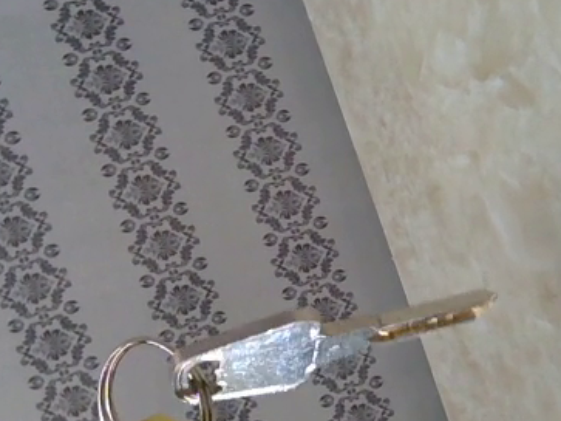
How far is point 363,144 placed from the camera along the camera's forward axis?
538 mm

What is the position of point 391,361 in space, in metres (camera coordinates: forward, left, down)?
(0.627, -0.118, 0.160)

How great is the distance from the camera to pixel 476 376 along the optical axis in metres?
0.426

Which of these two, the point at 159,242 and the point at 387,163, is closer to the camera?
the point at 387,163

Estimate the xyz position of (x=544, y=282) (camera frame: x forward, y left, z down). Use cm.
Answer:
(28.7, -13.0, 3.5)

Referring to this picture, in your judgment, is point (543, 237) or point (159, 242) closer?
point (543, 237)

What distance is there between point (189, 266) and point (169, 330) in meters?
0.068

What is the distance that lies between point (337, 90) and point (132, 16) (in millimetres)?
246

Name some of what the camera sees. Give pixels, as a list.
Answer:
- key (350, 336)

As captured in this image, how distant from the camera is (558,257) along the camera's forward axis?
267 mm

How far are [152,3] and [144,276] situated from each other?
0.284 metres

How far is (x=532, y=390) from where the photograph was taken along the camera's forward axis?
0.335 m

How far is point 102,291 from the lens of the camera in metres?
0.627

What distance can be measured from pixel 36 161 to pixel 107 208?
0.084 meters

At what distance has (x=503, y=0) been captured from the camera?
0.831ft

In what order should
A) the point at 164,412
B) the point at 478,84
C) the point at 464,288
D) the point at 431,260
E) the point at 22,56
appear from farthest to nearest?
the point at 22,56
the point at 164,412
the point at 431,260
the point at 464,288
the point at 478,84

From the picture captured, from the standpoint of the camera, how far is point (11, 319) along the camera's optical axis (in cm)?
61.8

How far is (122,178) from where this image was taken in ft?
2.117
